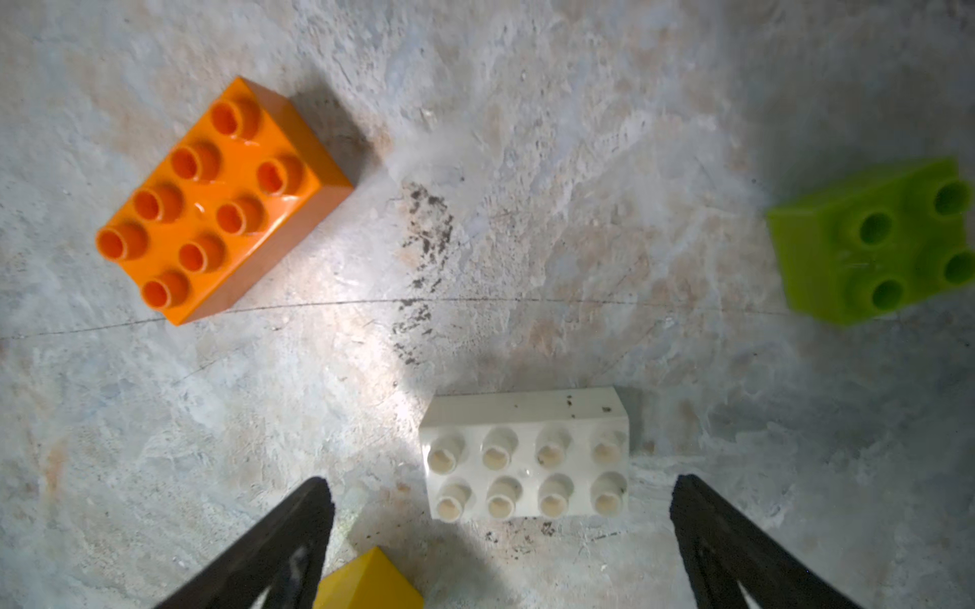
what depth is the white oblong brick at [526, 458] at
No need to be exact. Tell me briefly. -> It's roughly 11 centimetres from the lens.
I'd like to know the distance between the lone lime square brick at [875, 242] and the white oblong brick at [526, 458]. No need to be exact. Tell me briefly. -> Looks like 10 centimetres.
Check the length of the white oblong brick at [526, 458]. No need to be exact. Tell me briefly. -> Best guess, 6 centimetres.
